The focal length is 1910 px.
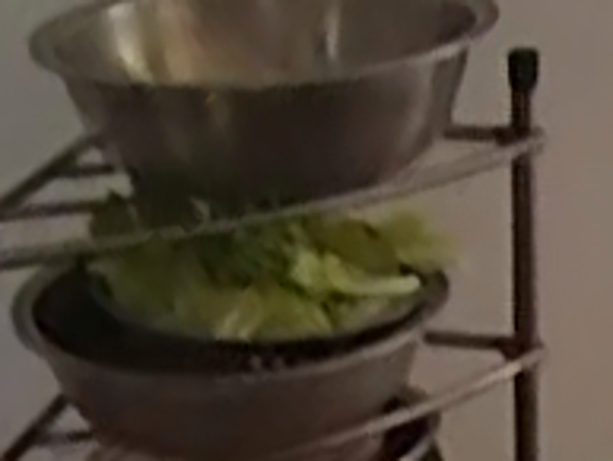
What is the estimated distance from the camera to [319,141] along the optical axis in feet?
4.410

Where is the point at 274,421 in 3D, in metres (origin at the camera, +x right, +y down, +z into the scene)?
(-0.023, 0.138, 1.384)

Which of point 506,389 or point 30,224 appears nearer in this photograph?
point 30,224

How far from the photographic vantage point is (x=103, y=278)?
147.2 cm

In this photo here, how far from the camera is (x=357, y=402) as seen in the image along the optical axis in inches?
56.33

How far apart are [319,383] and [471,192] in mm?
211

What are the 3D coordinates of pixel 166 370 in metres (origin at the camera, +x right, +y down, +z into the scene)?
(-0.103, 0.103, 1.408)

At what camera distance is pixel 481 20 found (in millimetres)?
1430

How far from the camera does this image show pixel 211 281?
1418 millimetres

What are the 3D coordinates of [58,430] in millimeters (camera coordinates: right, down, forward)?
(-198, 160, 1523)

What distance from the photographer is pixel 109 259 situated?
1429 millimetres

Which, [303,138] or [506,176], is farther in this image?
[506,176]

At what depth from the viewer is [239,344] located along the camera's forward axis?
1411 millimetres

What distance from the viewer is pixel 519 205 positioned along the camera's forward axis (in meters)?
1.527

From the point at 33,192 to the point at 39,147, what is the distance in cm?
3.4

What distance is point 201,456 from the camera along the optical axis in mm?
1380

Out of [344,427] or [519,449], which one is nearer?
[344,427]

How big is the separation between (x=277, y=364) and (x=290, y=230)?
0.349ft

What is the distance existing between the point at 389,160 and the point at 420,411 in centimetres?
21.9

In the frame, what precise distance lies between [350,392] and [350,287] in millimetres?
86
